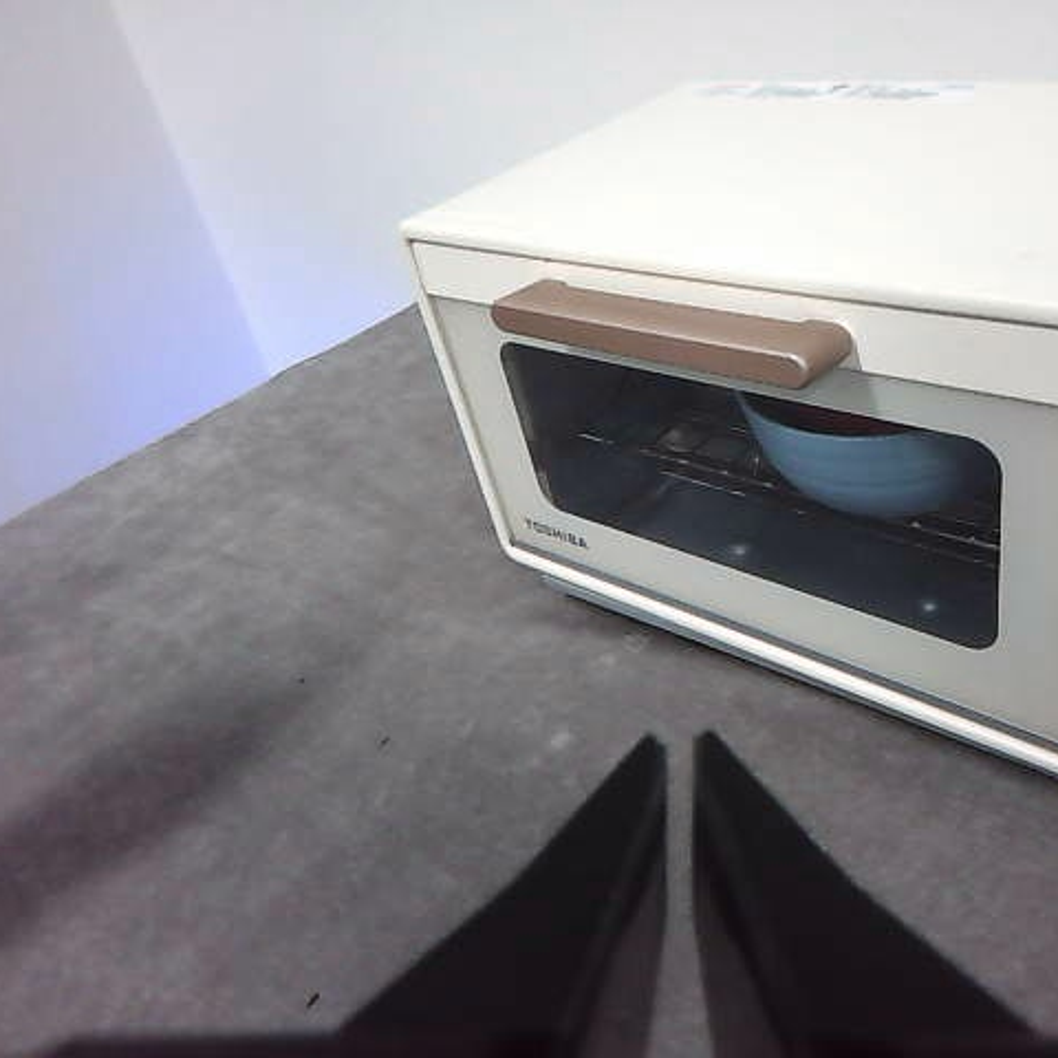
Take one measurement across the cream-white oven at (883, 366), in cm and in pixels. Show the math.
Physical span ≈ 27.6 cm
Edge pixels: (880, 709), (886, 85)
Apparent span = √((886 − 880)² + (709 − 85)²) = 624 px
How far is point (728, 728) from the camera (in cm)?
43.2
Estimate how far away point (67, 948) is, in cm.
39.4
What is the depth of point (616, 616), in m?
0.50
